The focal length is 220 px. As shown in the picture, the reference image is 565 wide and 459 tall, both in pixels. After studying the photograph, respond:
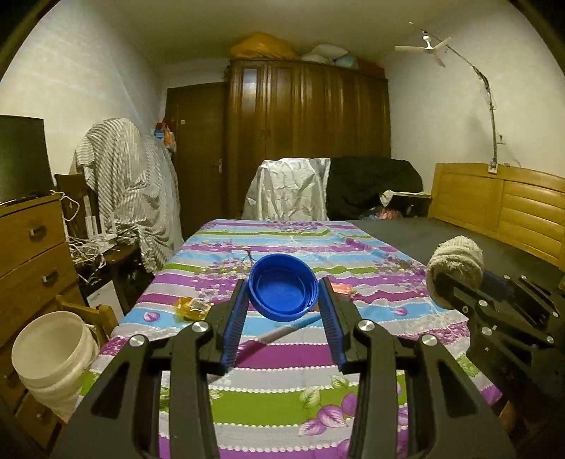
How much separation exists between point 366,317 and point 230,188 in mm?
1919

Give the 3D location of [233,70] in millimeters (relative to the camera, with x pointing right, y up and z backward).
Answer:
(-540, 1731, -1751)

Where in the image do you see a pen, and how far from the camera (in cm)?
(279, 334), 36.3 cm

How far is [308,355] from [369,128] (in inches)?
98.50

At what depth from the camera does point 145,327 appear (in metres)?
0.333

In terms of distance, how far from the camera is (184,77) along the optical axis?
2.054 meters

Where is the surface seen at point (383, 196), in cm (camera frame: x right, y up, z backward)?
(81.1, 31.2, -163.3)

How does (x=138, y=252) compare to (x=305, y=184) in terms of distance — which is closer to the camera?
(x=138, y=252)

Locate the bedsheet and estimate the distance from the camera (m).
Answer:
(300, 360), 0.304 m

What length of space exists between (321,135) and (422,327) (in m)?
2.122

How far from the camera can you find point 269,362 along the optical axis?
11.78 inches

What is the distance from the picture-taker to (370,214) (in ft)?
5.629

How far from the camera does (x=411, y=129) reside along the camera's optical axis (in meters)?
1.819

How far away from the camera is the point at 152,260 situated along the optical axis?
3.843ft

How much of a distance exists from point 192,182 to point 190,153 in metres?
0.362

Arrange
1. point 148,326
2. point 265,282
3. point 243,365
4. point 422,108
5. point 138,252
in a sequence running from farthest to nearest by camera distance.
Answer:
point 422,108 → point 138,252 → point 148,326 → point 243,365 → point 265,282

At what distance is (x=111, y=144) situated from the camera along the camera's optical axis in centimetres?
98.6

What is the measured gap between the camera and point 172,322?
14.44 inches

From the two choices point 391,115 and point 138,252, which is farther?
point 391,115
